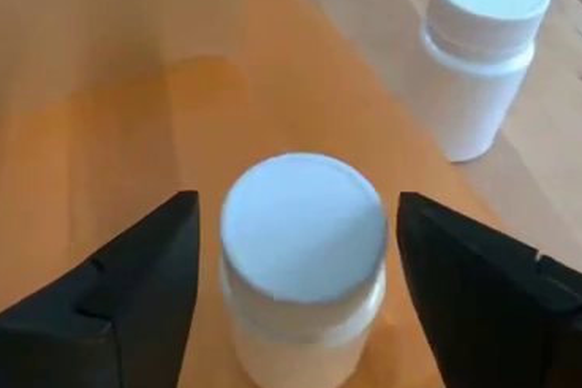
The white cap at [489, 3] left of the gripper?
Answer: no
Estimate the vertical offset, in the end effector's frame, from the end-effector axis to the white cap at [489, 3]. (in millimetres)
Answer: 35 up
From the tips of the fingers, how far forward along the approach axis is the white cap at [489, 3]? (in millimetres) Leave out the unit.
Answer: 64
